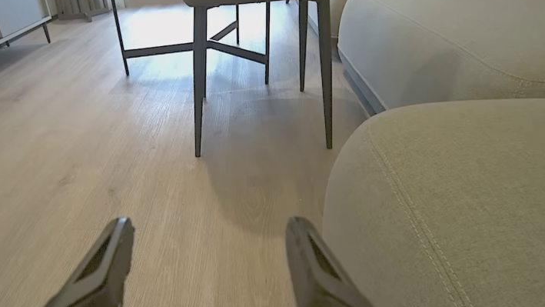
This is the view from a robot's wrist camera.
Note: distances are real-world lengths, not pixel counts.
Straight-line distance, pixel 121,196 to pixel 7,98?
approx. 113.5 cm
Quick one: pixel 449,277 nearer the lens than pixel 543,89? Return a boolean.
true
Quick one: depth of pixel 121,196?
approx. 94.4 cm
